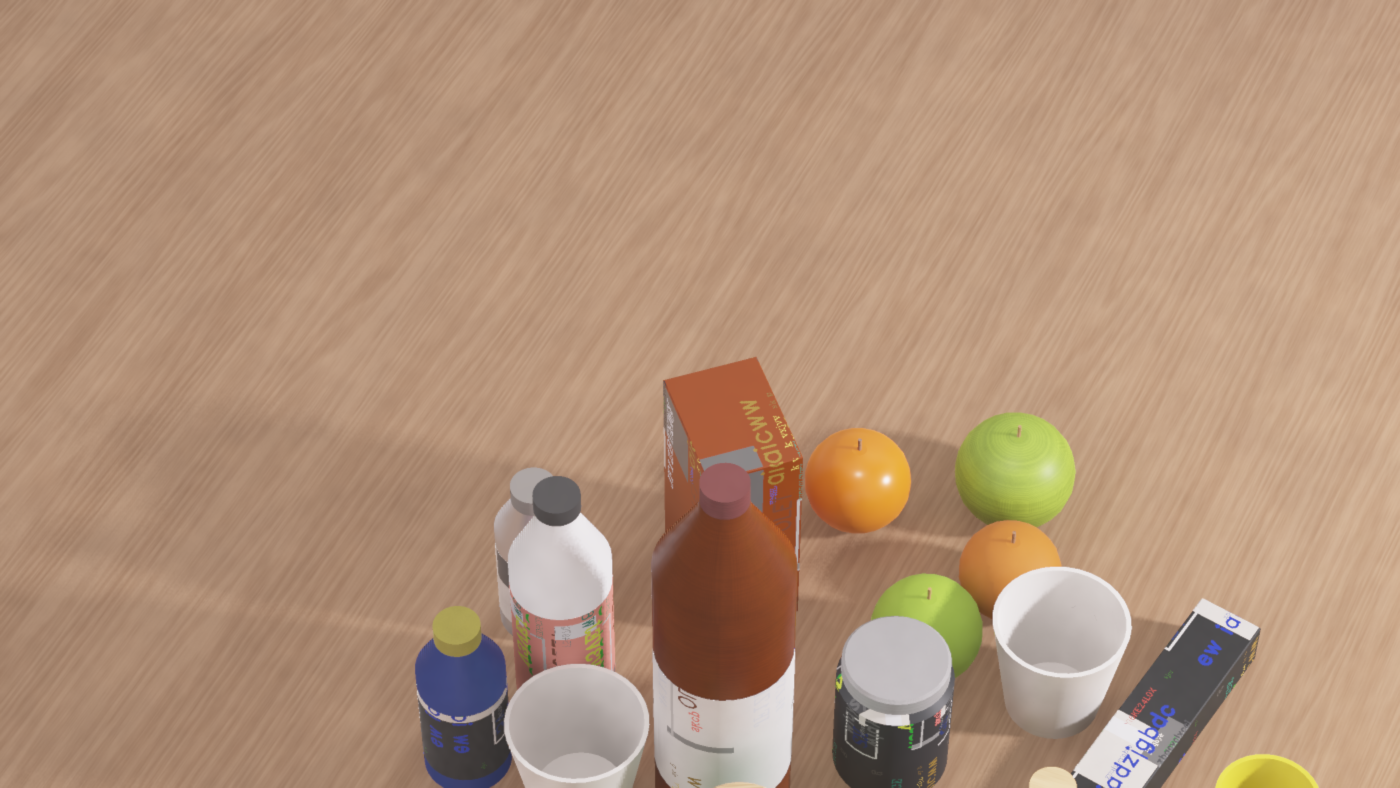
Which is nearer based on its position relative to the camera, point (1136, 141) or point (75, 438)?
point (75, 438)

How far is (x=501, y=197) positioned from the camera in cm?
257.8

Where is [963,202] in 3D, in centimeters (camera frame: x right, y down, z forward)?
(19.8, -14.4, 257.5)

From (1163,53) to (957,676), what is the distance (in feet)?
2.12

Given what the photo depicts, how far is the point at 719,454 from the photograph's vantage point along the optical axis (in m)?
2.20

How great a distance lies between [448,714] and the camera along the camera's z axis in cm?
216.3

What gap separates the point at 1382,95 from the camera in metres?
2.65

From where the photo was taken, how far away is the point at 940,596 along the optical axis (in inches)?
88.46

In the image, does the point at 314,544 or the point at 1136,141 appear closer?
the point at 314,544

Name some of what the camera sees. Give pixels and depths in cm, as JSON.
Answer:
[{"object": "bottle", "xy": [462, 703], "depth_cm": 215.2}]

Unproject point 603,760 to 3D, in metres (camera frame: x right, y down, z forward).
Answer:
(-0.063, 0.239, 2.240)

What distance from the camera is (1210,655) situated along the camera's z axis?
2.26 m

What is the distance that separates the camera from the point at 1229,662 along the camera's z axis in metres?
2.25

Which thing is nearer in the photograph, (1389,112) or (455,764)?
(455,764)

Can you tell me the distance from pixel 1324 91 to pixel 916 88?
315 millimetres

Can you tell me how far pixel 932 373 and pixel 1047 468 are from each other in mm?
172

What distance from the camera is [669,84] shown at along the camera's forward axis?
2.66 metres

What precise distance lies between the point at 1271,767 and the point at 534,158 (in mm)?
786
